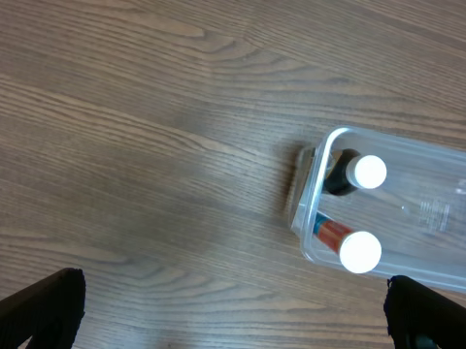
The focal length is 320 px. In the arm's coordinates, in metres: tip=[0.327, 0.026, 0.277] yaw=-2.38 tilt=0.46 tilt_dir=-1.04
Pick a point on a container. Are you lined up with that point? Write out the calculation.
Container: at (451, 214)
Going straight down, the gripper lands at: (206, 200)
Offset right in the picture ≈ 0.318 m
Offset up in the picture ≈ -0.019 m
Picture right, in the arm's axes = (cos(yaw), sin(yaw)) = (cos(-2.38), sin(-2.38)) = (-0.724, -0.690)
Picture up, in the arm's axes = (-sin(yaw), cos(yaw)) = (0.690, -0.724)
Move = offset right × picture right + offset up × picture up = 0.318 × (-0.724, -0.690) + (-0.019) × (0.690, -0.724) = (-0.243, -0.206) m
Goal = tip + move = (0.327, 0.026) + (-0.243, -0.206) = (0.084, -0.180) m
Distance to move = √((-0.243)² + (-0.206)²) = 0.319 m
Lined up (within 0.02 m)? 0.319 ≥ 0.02, so no
